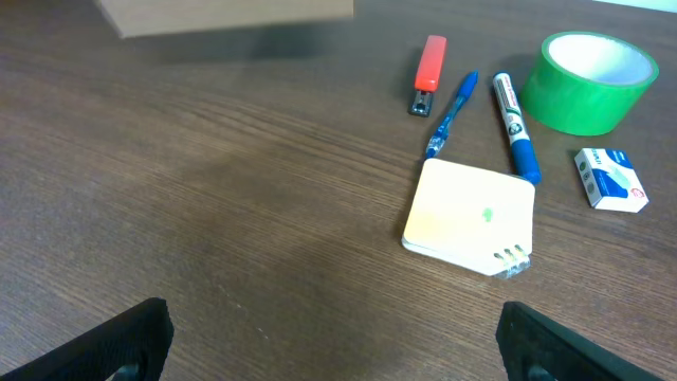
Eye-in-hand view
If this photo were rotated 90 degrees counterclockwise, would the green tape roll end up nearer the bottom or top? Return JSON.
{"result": "top"}

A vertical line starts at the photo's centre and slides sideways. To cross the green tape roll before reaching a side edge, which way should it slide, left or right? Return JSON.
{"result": "right"}

